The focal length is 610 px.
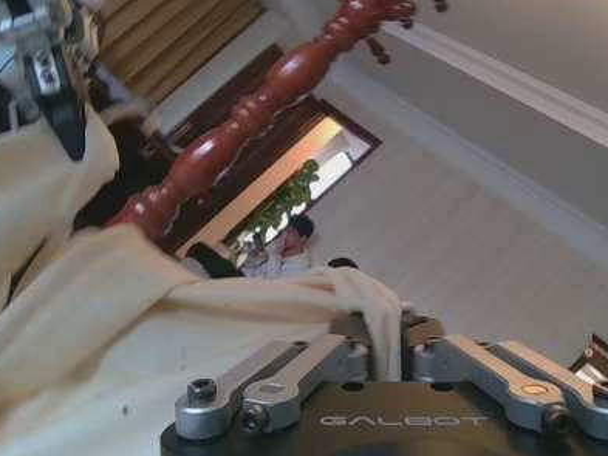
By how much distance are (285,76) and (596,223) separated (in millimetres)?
3394

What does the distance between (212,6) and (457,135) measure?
2.557 meters

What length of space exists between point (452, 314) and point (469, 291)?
20.8 centimetres

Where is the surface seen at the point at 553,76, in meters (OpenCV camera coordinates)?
(1.386, -0.843, 3.216)

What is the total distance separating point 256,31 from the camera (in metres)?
5.637

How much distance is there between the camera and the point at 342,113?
5554 mm

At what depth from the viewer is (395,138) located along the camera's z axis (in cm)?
510.5

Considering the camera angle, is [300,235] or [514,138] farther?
[300,235]

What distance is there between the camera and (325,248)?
15.882 ft

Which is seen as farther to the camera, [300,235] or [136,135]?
[300,235]

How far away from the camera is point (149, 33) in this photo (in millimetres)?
5364

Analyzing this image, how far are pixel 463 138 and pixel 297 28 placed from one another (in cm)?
174.8

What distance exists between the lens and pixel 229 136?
42.14 inches

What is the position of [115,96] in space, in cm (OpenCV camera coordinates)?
(-99.8, -70.3, 326.6)

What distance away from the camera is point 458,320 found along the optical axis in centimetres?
396.5

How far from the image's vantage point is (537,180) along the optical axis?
4.101 m

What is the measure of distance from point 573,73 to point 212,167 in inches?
103.45

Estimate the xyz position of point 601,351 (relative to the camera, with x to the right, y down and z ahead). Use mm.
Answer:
(1739, 727, 3446)

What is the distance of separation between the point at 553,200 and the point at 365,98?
2.095 meters

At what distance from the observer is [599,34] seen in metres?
2.655
